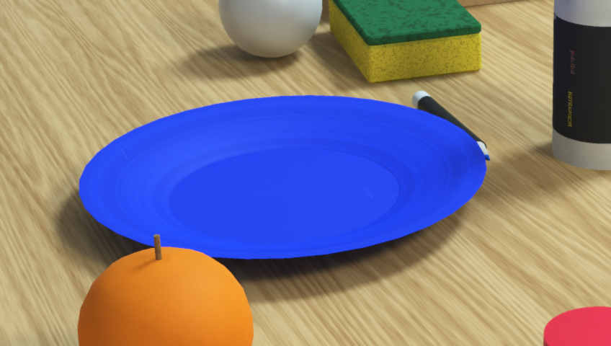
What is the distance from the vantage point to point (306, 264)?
2.496 ft

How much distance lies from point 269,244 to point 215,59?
0.962 ft

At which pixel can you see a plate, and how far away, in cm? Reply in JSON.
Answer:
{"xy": [282, 176], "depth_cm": 84.8}

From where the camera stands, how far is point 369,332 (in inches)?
27.46

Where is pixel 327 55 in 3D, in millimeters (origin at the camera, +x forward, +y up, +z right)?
(1035, 76, 14)

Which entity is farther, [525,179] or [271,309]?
[525,179]

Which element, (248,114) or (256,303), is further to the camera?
(248,114)

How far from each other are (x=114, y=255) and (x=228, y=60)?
0.282 metres

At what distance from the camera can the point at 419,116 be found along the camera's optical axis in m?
0.881

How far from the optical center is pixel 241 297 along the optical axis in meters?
0.633

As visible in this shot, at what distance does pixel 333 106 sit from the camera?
906 millimetres

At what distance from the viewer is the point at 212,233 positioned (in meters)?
0.788

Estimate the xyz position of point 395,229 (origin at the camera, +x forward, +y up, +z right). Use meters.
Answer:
(0.757, -0.027, 0.042)

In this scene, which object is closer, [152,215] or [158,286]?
[158,286]

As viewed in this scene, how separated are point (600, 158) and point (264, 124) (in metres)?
0.188

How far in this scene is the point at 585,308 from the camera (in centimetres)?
41.6

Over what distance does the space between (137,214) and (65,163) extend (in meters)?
0.110

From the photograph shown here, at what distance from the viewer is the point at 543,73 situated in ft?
3.225
